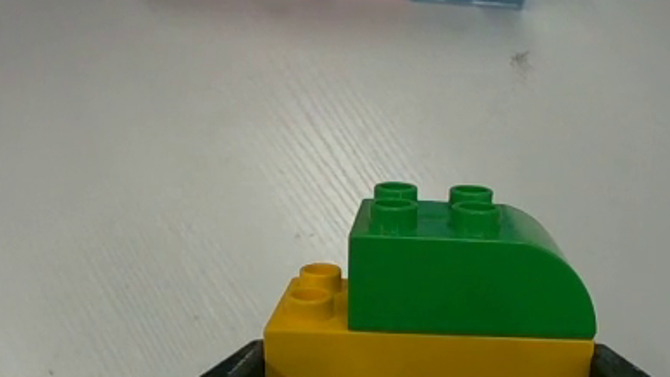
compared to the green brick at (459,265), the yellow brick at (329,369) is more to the left in this shot.
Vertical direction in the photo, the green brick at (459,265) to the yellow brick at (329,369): down.
